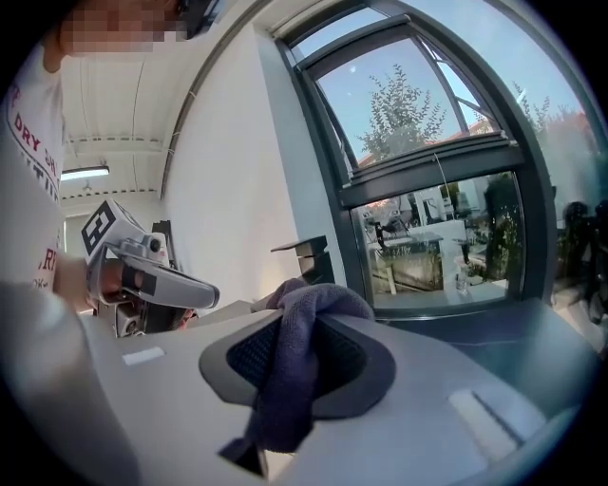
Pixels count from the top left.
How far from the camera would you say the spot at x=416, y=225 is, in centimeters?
around 50.7 cm
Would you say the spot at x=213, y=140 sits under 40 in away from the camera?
yes
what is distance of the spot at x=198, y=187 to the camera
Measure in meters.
around 0.794 m
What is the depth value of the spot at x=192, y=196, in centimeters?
around 89.9 cm
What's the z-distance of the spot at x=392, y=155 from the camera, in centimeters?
around 46.4 cm
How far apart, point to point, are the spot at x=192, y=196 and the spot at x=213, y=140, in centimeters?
around 49.5 cm
